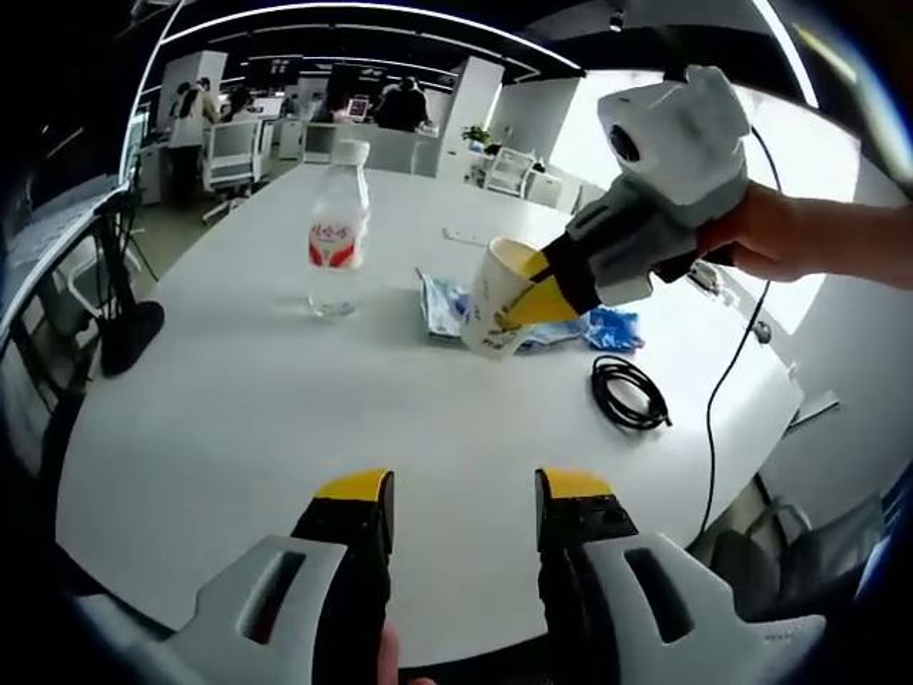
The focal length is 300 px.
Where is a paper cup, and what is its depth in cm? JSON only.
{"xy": [500, 284], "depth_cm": 19.9}
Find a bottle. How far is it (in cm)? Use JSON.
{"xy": [340, 213], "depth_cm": 21.7}
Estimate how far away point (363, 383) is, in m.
0.24
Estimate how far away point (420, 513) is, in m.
0.17
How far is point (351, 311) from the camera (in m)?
0.30
